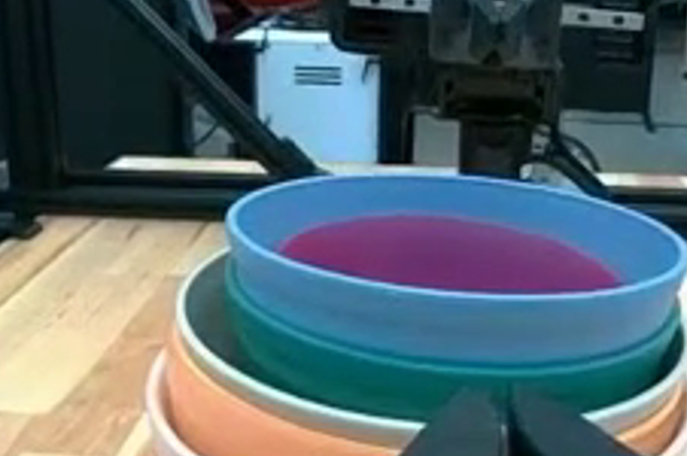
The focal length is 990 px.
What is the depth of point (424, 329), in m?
0.263
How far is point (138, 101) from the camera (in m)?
1.671
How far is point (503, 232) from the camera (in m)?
0.383
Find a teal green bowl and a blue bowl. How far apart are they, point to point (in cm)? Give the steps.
Teal green bowl: pixel (384, 384), depth ≈ 26.5 cm
Blue bowl: pixel (466, 326), depth ≈ 26.1 cm
Gap in the image plane ≈ 2.7 cm
Depth gap = 26.5 - 26.1 = 0.4 cm
Total distance = sqrt(gap in the image plane^2 + depth gap^2) = sqrt(2.7^2 + 0.4^2) = 2.7 cm
